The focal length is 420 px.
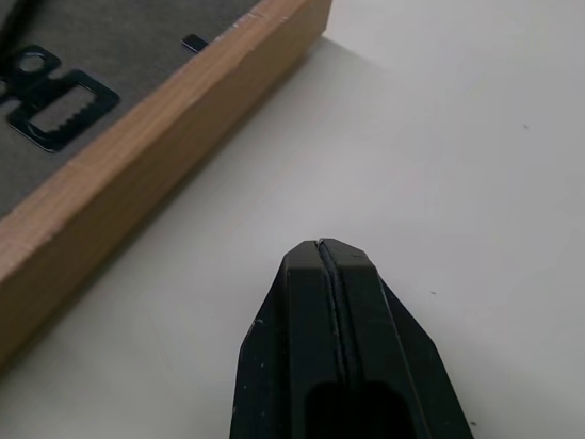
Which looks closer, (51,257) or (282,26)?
(51,257)

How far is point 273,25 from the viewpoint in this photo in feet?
0.386

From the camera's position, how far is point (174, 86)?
4.04 inches

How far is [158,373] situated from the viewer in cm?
9.1

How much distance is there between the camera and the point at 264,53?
11.9 centimetres

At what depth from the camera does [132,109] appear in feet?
0.321

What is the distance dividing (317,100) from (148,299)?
0.080 meters

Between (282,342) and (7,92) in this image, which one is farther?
(7,92)

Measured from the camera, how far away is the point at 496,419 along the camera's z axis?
0.092 metres

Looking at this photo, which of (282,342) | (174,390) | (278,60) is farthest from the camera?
(278,60)

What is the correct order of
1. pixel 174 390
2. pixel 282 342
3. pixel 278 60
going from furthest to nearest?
pixel 278 60
pixel 174 390
pixel 282 342

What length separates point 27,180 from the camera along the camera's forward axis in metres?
0.092

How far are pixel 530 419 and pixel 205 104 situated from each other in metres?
0.105

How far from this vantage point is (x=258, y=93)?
5.00 inches

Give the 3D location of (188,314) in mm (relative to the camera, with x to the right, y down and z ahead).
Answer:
(-24, 22, 98)

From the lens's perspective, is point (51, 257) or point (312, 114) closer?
point (51, 257)

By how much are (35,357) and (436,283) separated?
0.095m

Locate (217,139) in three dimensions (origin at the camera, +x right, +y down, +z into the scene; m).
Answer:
(-0.022, -0.023, 0.120)

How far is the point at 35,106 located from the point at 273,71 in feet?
0.218

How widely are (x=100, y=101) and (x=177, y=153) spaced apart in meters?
0.025

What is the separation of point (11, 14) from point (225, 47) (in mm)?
65

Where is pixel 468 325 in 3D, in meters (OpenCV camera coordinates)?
(0.042, 0.026, 0.102)

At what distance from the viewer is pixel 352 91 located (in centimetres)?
13.9
